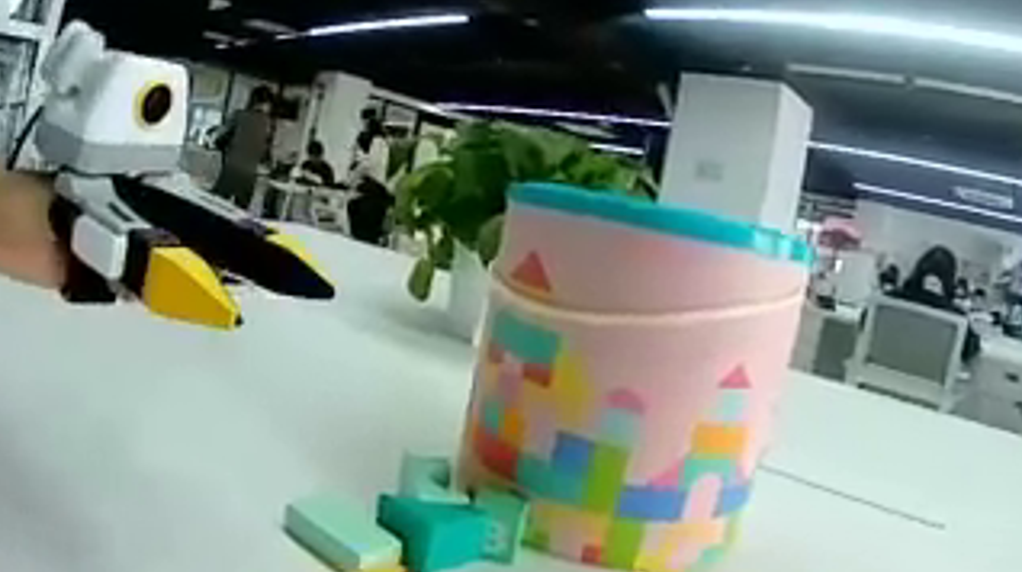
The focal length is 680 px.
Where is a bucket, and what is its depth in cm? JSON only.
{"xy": [641, 419], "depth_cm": 34.4}
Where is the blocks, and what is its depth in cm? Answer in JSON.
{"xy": [416, 528], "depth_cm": 31.9}
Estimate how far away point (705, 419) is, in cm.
34.5
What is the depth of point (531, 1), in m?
4.80
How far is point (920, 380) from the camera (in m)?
2.32
